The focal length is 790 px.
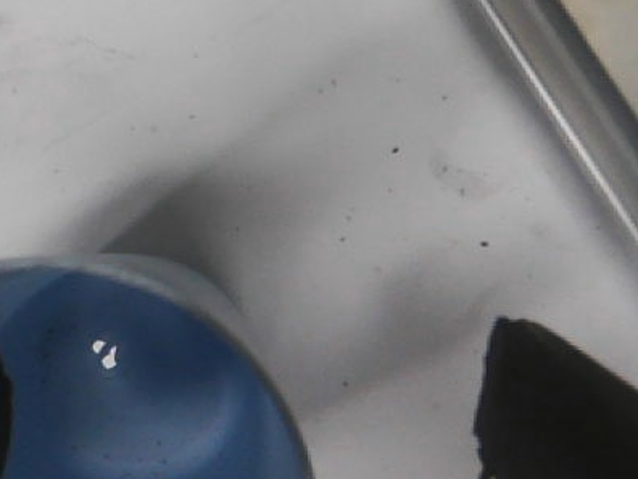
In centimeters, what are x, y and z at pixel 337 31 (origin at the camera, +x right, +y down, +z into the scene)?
(0.4, -5.0, 18.7)

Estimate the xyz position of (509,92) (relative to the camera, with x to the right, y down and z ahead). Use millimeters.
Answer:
(45, -35, 190)

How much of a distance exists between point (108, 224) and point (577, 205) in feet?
0.37

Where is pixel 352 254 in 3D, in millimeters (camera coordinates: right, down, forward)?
(8, 3, 191)

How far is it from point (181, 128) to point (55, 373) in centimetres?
6.5

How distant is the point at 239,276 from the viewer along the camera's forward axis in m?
0.19

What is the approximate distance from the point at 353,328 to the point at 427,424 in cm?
2.9

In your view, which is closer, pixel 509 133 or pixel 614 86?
pixel 614 86

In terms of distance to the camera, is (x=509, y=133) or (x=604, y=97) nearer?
(x=604, y=97)

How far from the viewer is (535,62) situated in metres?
0.17

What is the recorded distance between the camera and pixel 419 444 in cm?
19.5

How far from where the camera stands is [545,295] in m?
0.19

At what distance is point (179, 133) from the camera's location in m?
0.19

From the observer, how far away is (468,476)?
0.643 feet

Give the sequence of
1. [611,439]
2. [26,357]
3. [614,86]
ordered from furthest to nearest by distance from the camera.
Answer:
[26,357] → [614,86] → [611,439]

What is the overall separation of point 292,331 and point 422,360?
0.03 metres

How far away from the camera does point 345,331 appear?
0.19m

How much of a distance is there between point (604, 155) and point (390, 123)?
0.05 metres

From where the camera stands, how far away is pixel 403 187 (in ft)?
0.62

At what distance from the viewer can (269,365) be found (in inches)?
7.53

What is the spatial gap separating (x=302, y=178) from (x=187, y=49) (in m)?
0.04

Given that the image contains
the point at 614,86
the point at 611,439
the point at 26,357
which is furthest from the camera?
the point at 26,357
